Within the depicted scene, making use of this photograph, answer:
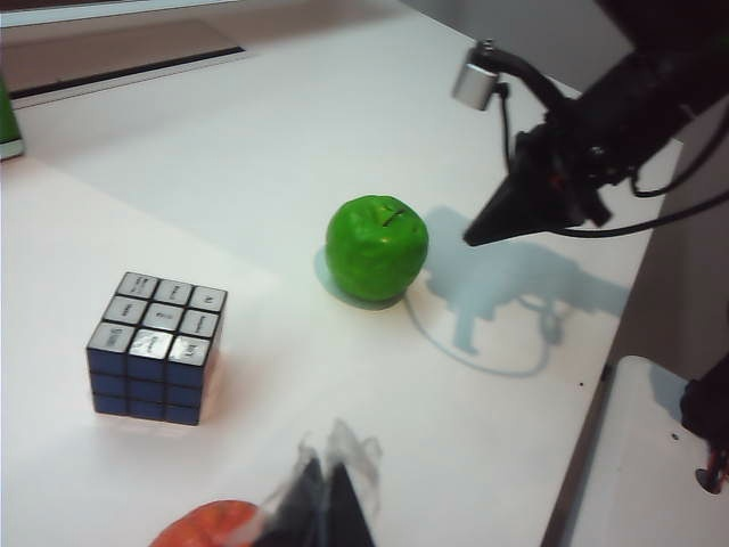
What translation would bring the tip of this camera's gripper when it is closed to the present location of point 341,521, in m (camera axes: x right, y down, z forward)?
(0.004, 0.001, -0.013)

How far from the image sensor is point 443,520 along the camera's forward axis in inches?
11.87

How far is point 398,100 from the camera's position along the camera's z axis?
0.717 m

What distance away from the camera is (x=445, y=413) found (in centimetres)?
35.7

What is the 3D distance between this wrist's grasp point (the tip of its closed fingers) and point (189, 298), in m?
0.220

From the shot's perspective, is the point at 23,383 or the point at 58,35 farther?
the point at 58,35

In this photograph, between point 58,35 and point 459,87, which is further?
point 58,35

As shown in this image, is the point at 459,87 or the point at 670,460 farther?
the point at 670,460

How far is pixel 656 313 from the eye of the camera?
106.7 centimetres

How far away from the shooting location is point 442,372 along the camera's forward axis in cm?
38.2

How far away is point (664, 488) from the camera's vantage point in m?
0.368

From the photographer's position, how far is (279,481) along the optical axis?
0.291 metres

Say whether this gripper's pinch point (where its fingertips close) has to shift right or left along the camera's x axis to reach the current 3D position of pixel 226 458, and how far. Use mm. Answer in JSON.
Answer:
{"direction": "left", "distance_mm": 74}

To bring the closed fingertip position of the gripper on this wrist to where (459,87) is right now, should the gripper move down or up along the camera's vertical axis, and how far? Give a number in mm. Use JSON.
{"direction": "up", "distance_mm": 153}

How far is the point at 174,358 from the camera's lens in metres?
0.261

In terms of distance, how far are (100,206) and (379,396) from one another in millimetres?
263

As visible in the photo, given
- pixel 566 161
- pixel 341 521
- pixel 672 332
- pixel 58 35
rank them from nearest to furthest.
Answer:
1. pixel 341 521
2. pixel 566 161
3. pixel 58 35
4. pixel 672 332

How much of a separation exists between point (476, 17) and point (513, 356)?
86.0 cm

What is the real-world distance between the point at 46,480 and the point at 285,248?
0.232m

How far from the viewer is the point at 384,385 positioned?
0.359 metres

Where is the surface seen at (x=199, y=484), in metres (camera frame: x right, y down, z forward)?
(-0.093, 0.112, 0.278)

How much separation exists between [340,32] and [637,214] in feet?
1.767

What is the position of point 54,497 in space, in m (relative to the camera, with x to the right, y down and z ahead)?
(-0.157, 0.109, 0.254)

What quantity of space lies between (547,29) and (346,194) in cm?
69.2

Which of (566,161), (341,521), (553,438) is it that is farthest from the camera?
(553,438)

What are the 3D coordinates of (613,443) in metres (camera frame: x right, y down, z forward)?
(0.177, 0.125, 0.385)

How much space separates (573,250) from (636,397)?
0.602 feet
